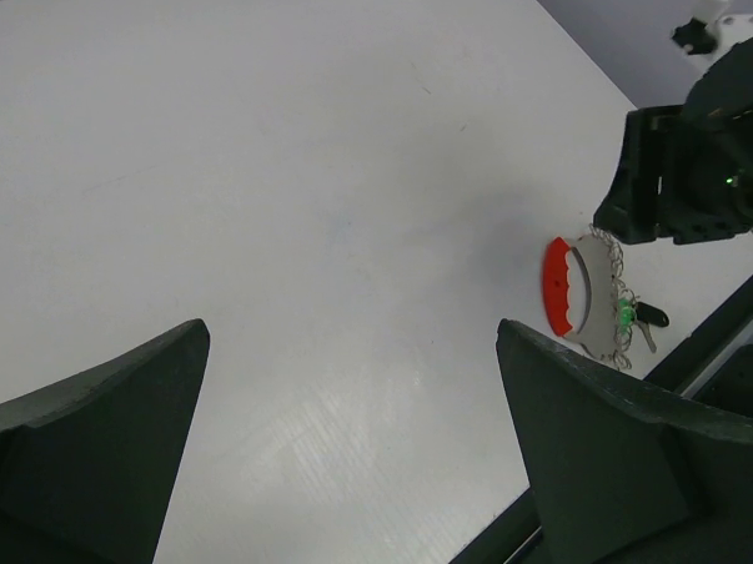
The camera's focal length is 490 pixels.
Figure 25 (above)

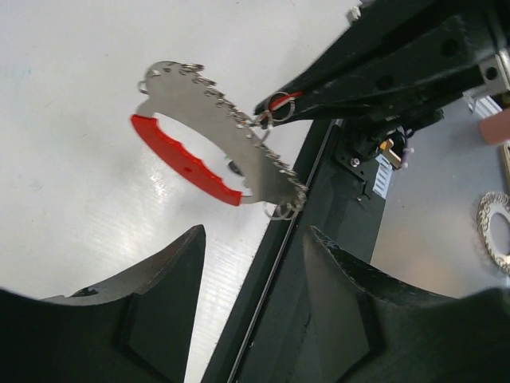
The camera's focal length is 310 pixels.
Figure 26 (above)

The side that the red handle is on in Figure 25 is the right.
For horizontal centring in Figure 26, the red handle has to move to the right.
